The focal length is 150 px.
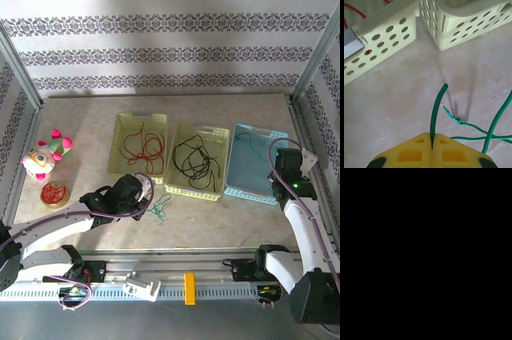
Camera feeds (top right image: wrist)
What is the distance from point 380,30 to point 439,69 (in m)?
0.084

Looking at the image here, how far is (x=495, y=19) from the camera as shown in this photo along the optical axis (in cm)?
16.5

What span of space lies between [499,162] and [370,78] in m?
0.179

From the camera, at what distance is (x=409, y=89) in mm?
181

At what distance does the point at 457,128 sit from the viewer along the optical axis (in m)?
0.171

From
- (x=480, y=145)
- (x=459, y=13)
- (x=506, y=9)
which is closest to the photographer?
(x=459, y=13)

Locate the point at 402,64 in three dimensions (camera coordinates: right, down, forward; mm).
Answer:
(-32, -25, 188)

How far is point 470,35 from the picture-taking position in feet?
0.580

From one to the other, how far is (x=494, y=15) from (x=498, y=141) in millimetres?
139

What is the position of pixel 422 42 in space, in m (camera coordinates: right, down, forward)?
(-0.007, -0.054, 0.195)

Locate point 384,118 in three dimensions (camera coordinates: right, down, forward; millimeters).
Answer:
(-51, 40, 173)

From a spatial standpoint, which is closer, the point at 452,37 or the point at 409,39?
the point at 452,37

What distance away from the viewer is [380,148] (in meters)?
0.165

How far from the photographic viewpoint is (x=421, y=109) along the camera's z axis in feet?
0.576

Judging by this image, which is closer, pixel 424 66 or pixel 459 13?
pixel 459 13

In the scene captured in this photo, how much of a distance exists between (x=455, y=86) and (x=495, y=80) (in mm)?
52

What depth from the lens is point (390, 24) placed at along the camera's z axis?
132 millimetres

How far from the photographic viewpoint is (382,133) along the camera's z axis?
16.9 cm

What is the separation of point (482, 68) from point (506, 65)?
3.2 centimetres

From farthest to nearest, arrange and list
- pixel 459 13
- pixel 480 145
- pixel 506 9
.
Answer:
pixel 480 145
pixel 506 9
pixel 459 13

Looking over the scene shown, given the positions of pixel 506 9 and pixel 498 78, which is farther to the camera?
pixel 498 78

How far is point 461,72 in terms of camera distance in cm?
18.6

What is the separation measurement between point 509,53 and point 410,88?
0.136 m
